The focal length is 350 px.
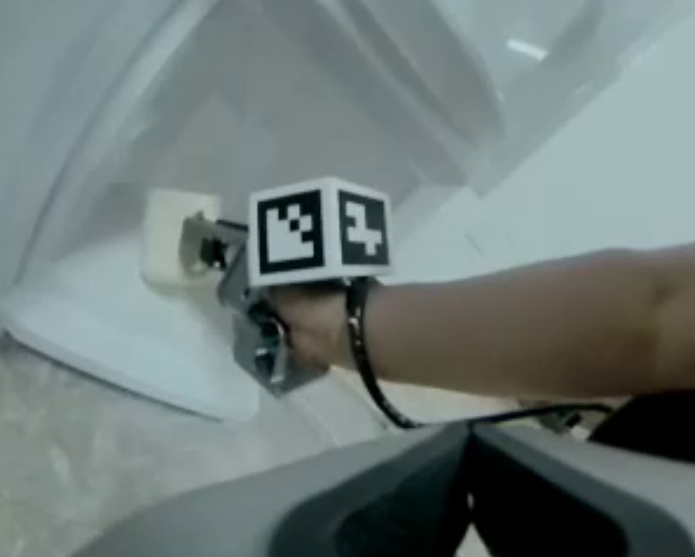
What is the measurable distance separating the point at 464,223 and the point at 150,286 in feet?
2.232

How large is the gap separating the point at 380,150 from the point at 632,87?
0.881 m

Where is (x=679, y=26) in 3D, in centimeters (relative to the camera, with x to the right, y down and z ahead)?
(85.4, -69.7, 53.8)

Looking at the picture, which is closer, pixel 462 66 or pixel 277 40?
pixel 462 66

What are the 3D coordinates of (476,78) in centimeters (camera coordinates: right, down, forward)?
(7.8, -13.1, 19.6)

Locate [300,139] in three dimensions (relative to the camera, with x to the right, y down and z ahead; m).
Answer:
(-0.047, -0.129, 0.324)

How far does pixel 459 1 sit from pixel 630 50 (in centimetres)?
18.6

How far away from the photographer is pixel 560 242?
0.918 m

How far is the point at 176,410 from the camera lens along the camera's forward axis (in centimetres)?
37.6

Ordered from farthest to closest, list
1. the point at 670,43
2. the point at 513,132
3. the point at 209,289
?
the point at 670,43, the point at 209,289, the point at 513,132

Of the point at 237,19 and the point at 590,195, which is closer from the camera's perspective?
the point at 237,19

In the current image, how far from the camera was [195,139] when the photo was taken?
1.035ft

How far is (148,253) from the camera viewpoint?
363 mm

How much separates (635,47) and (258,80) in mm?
349

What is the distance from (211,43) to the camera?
227 mm

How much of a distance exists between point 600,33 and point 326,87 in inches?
9.81

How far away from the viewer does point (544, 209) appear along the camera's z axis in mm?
835

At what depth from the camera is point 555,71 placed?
0.777 ft

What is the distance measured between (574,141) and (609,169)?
188 mm

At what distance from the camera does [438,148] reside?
254 mm

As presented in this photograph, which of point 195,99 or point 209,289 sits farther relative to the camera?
point 209,289

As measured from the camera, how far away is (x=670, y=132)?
29.04 inches

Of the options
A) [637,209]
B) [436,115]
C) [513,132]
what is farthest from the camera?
[637,209]
